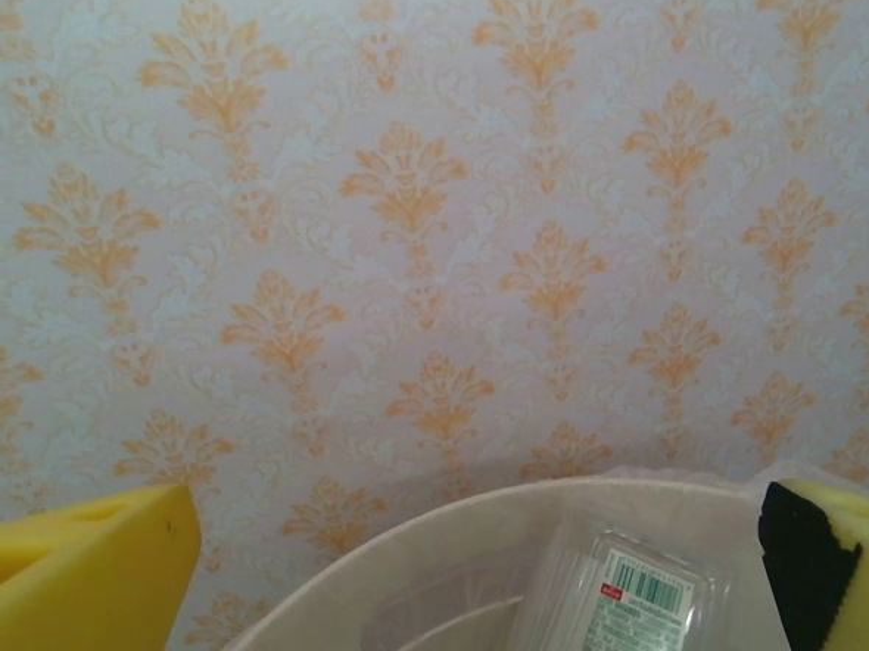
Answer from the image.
fingertip aim correction toward the bin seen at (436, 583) = 1 cm to the left, then 13 cm down
left/right shift for the orange-patterned wallpaper = 4 cm to the left
end effector to the orange-patterned wallpaper axial = 20 cm
the bin along-axis distance ahead of gripper = 9 cm
